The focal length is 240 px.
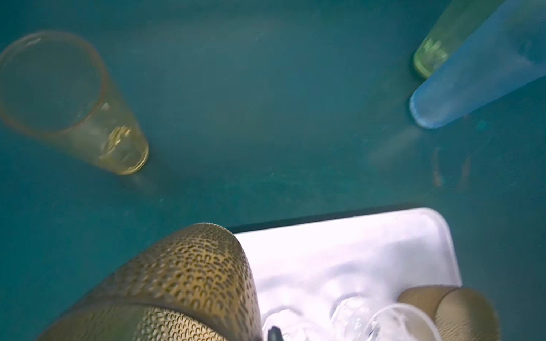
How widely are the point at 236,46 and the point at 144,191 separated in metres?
0.238

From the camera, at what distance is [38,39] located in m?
0.192

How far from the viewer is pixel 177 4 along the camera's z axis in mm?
384

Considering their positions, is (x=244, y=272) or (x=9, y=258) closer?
(x=244, y=272)

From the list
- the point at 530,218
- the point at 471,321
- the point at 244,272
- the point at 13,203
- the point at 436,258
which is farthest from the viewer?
the point at 530,218

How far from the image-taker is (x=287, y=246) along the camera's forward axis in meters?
0.312

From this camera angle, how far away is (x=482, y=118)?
42.0 centimetres

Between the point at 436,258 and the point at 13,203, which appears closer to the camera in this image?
the point at 13,203

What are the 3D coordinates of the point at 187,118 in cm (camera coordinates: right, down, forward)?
(-12.0, -6.4, 33.9)

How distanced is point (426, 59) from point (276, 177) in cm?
28.7

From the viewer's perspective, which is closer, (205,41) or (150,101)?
(150,101)

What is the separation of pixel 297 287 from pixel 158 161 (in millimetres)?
238

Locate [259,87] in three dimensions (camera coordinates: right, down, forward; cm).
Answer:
(-2.2, -10.9, 36.9)

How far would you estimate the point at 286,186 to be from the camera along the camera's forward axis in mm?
337

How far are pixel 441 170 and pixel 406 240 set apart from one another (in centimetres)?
11.9

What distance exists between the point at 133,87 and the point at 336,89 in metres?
0.292

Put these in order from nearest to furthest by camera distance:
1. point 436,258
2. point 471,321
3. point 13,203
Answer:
point 471,321 < point 13,203 < point 436,258

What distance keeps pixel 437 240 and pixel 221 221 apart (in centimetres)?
30.1

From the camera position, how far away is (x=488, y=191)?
1.270 ft

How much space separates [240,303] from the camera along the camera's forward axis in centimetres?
8.6

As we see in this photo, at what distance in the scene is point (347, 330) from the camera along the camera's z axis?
298mm

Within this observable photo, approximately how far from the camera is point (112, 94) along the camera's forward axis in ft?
0.666

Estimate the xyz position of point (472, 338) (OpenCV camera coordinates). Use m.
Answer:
(0.208, 0.164, 0.250)
